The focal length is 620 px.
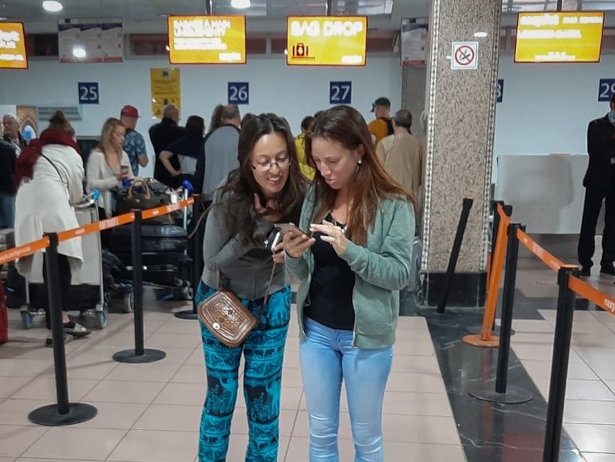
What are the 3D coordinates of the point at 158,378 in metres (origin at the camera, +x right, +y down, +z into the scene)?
(-0.92, 0.91, 3.89)

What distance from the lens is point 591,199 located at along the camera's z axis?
6.71 m

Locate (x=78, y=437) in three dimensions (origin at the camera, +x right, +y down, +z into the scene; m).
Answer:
(-1.13, 1.02, 3.12)

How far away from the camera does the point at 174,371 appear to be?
13.2ft

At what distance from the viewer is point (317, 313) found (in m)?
2.02

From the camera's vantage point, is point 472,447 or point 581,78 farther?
point 581,78

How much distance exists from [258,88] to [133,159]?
5342mm

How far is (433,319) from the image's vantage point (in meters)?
5.09

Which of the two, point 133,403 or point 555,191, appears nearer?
point 133,403

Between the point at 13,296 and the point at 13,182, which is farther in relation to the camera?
the point at 13,182

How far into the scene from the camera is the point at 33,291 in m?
4.95

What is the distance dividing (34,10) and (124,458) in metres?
9.83

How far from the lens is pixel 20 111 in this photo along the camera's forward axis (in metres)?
11.5

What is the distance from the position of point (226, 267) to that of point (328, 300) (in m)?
0.39

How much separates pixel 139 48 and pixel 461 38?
842 centimetres

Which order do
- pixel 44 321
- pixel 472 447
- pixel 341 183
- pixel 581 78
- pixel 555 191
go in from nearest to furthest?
1. pixel 341 183
2. pixel 472 447
3. pixel 44 321
4. pixel 555 191
5. pixel 581 78

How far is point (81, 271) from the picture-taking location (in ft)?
16.1

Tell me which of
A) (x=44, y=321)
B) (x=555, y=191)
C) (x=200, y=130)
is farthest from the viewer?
(x=555, y=191)

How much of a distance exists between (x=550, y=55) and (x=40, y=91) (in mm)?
9399

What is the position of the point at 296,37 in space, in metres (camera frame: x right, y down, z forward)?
(-0.14, -2.39, 7.73)

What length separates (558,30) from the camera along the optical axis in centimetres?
735

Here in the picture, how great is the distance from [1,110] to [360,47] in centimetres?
692

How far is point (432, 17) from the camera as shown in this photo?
510 centimetres
